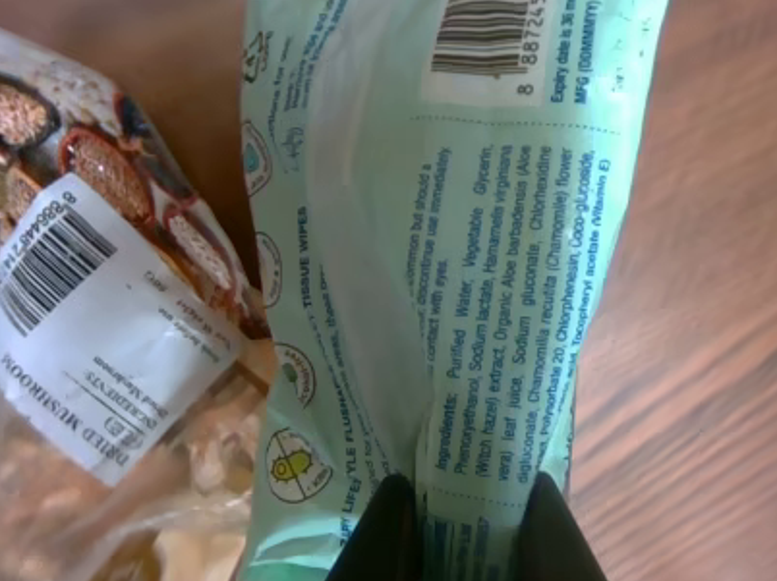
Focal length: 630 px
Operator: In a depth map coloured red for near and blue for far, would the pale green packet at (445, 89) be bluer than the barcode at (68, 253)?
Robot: No
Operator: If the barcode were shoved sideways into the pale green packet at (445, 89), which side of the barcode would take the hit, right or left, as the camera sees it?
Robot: Right
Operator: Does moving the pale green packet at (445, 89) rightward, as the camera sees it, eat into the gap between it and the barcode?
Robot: No
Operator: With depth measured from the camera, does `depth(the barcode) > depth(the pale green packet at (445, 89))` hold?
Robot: Yes
